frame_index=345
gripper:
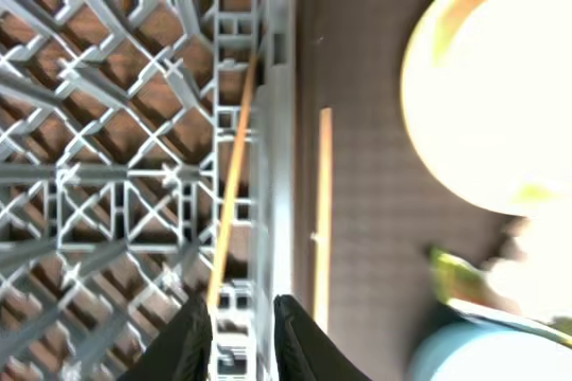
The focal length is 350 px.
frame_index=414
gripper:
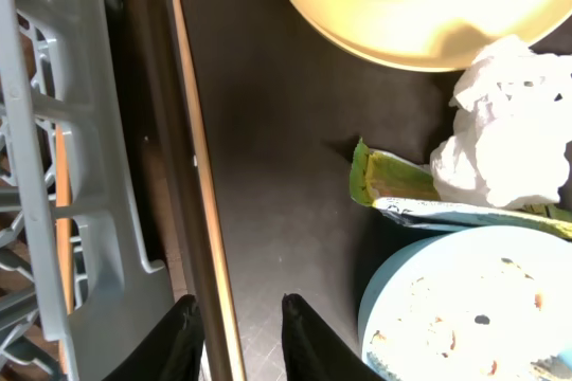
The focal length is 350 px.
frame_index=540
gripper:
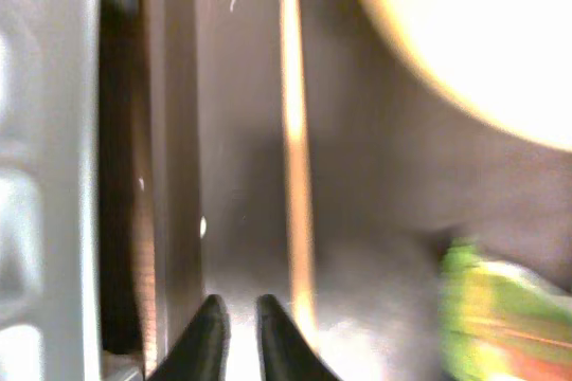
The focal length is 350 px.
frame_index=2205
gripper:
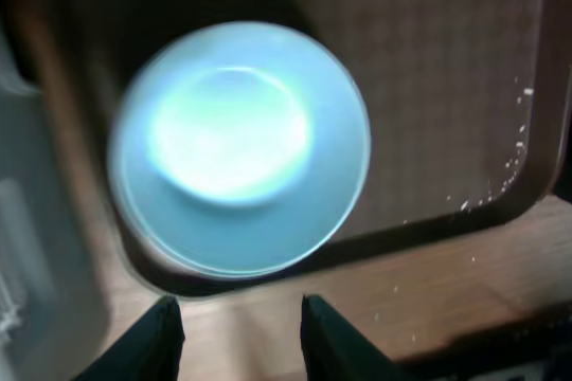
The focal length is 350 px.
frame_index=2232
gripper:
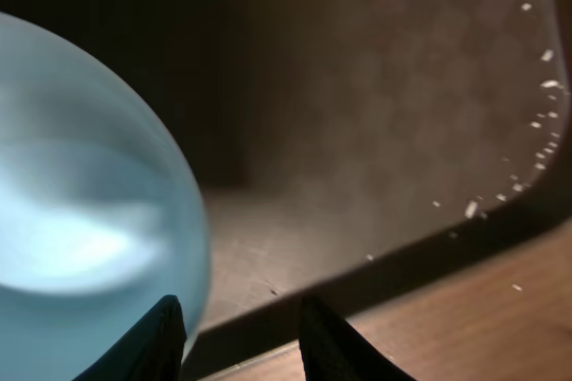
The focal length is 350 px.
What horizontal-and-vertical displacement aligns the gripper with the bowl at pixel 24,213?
Left: 8.1 cm; up: 0.7 cm
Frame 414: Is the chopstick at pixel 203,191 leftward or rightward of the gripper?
Left
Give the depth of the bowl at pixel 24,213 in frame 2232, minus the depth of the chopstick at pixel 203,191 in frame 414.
-6.9 cm
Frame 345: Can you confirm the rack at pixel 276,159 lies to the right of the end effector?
Yes
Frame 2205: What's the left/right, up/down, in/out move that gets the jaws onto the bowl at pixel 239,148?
Right: 0.2 cm; up: 0.4 cm; forward: 12.5 cm
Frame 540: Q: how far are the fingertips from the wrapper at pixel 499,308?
Approx. 9.1 cm
